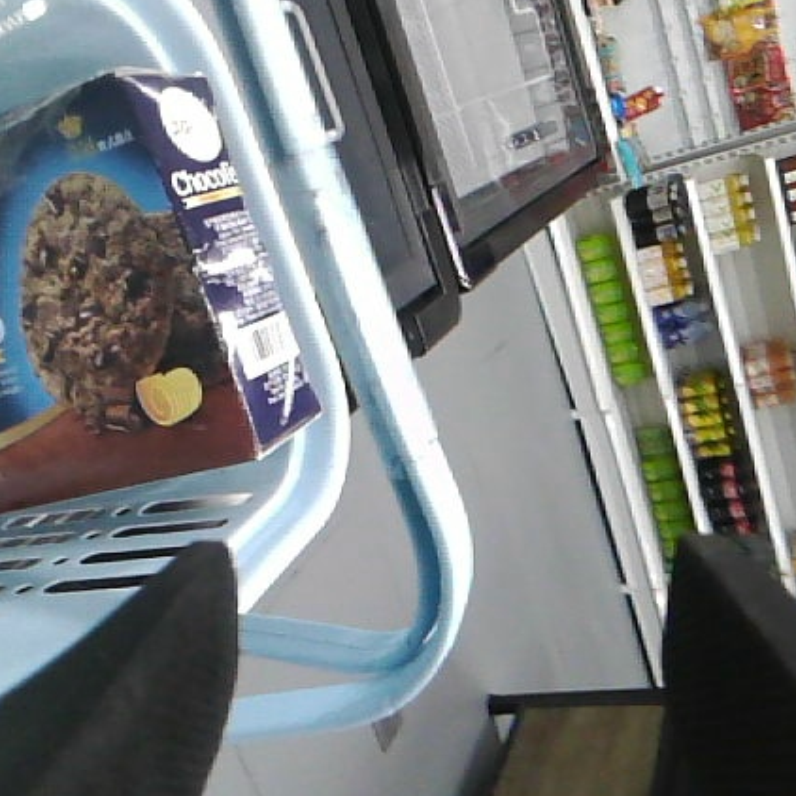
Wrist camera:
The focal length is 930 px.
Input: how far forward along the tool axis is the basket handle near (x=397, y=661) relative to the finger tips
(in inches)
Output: Around 2.4 in forward.
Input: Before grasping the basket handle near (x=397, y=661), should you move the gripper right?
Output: no
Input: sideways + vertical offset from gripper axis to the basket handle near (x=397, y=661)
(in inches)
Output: The gripper should go 0.5 in left and 2.3 in down.
